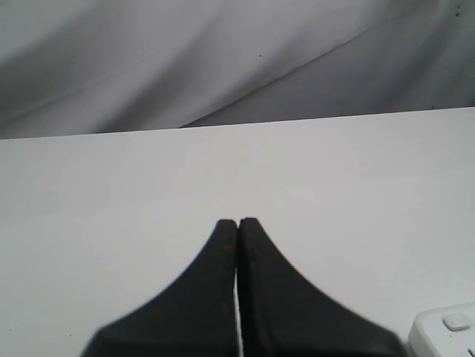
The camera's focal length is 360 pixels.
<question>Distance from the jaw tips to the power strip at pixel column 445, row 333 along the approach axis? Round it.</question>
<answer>That'd be 10 cm.</answer>
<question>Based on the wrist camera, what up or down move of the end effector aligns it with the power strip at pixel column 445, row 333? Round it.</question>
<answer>Should be 13 cm down.</answer>
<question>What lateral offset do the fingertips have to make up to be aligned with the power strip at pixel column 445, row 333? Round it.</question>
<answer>Looks like 15 cm right.</answer>
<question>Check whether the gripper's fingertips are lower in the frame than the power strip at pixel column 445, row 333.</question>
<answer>No.</answer>
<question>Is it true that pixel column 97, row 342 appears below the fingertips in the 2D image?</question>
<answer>Yes.</answer>
